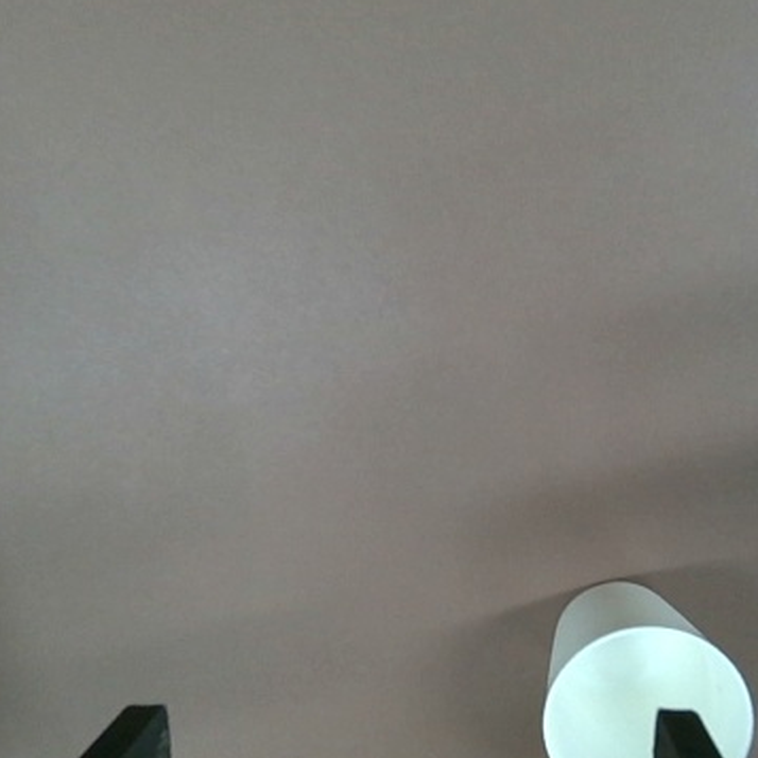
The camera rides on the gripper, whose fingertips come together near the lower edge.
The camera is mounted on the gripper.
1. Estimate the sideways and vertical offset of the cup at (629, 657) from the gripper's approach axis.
Right by 71 mm and down by 29 mm.
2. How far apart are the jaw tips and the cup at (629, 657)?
157 mm.
